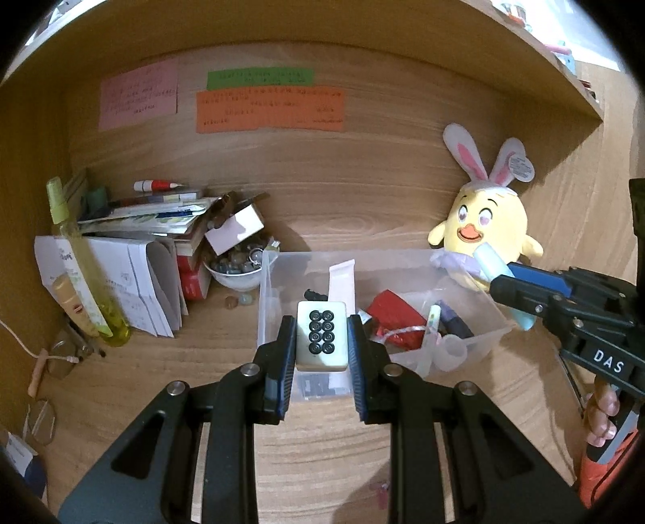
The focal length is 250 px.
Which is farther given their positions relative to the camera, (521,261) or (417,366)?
(521,261)

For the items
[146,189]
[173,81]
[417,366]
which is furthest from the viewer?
[146,189]

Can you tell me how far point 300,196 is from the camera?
366mm

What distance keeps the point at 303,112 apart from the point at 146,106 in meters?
0.235

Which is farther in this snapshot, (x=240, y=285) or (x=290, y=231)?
(x=290, y=231)

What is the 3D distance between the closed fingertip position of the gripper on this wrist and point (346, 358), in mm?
27

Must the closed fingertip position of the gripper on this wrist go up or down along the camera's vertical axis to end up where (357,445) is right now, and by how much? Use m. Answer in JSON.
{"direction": "down", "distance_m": 0.134}

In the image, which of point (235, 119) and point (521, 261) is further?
point (521, 261)

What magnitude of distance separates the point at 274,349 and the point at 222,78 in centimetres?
33.7

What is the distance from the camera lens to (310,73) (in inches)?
10.41

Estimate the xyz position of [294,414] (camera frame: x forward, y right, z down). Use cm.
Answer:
(20.3, -2.6, 14.8)

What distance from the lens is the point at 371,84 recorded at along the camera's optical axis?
284 mm

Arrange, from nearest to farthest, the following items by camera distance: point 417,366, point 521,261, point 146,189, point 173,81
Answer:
point 417,366
point 173,81
point 146,189
point 521,261

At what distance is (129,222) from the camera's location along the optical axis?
0.709ft

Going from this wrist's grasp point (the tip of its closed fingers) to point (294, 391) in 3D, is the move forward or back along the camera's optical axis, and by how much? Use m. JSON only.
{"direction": "forward", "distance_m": 0.064}

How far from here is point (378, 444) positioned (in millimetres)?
178

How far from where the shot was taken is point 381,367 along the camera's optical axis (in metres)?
0.082

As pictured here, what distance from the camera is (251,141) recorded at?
1.004 ft

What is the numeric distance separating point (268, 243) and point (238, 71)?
0.250m

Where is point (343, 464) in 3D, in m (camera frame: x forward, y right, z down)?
(0.162, 0.019, 0.179)

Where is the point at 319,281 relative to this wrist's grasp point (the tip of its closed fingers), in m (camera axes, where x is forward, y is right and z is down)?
(0.195, -0.003, -0.007)

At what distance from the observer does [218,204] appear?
0.947 feet

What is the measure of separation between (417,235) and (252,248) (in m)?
0.298

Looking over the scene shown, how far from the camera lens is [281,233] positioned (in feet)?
1.283

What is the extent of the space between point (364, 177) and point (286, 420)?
341 mm

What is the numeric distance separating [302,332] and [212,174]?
0.297 metres

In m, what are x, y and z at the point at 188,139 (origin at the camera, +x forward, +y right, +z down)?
(0.282, -0.188, -0.170)
